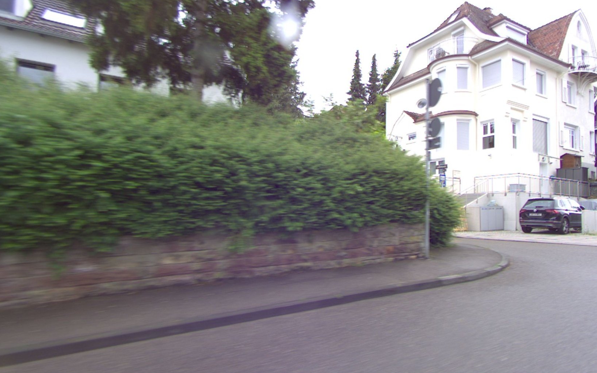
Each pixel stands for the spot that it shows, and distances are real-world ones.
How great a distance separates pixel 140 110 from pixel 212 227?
2.08m

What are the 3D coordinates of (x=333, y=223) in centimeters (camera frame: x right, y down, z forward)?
(66, 66, 665)

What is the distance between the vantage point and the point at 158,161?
5197 mm

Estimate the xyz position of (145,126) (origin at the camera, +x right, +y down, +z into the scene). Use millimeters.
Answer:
(-2231, -838, 5420)

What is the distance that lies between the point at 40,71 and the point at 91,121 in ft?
6.73

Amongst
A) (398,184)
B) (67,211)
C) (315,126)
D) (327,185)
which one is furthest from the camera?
(315,126)

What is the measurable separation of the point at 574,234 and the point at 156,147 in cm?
1612

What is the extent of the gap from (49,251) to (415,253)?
21.0 feet

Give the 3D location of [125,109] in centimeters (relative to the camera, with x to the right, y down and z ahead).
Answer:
(-256, -110, 552)

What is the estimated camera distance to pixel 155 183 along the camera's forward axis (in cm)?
525

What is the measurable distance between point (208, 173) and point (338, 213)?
2458mm

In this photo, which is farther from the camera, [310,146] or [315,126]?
[315,126]

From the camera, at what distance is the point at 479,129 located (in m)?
23.1

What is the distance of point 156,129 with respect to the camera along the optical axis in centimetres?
515

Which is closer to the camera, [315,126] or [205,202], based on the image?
[205,202]

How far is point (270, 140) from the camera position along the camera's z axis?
5929 mm

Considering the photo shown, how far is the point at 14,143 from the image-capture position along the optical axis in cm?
447

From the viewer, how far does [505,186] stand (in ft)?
70.0

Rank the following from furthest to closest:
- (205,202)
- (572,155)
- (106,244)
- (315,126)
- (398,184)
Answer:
(572,155) → (315,126) → (398,184) → (205,202) → (106,244)

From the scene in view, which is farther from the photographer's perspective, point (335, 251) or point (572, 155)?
point (572, 155)

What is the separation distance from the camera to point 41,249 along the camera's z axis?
472 centimetres

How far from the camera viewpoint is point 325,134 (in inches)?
283

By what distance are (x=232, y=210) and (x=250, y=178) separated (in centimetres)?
57
